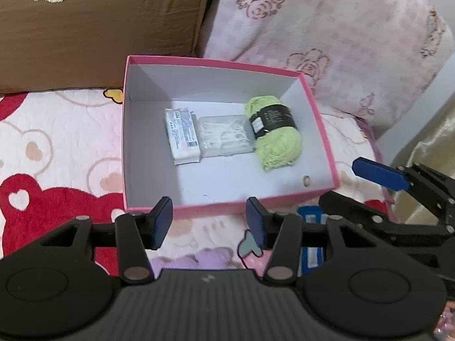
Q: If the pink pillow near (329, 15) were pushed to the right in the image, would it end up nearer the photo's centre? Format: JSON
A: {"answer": "no"}
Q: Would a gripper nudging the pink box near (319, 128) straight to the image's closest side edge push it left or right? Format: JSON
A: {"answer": "right"}
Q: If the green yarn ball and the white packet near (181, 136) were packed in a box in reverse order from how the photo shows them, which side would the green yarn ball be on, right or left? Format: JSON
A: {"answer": "left"}
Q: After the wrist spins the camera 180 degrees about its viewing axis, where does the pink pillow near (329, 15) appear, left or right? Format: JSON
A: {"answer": "left"}
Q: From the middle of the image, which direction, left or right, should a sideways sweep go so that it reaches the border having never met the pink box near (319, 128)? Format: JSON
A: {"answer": "left"}
